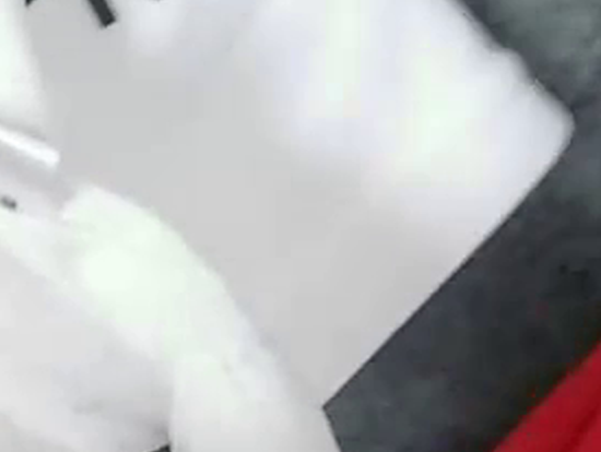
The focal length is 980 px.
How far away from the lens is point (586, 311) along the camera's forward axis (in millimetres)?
201

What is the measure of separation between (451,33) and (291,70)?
0.028 meters

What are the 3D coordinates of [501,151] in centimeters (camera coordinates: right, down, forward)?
(3.4, -1.3, 17.1)

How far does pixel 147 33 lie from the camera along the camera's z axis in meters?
0.156

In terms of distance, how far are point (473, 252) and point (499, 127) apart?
0.102 feet

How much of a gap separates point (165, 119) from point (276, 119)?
1.8 cm

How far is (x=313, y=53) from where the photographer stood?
0.163 metres

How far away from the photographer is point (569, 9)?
0.184 metres

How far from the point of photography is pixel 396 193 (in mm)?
170

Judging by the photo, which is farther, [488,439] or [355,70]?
[488,439]

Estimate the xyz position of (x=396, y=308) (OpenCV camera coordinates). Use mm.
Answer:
(18, 15, 179)

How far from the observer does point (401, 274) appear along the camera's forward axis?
175mm

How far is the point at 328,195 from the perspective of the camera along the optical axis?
0.553 feet

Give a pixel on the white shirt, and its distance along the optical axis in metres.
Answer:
[213,75], 0.162 metres

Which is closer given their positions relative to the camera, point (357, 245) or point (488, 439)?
point (357, 245)

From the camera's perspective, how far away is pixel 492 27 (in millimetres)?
182

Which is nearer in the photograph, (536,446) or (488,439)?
(536,446)
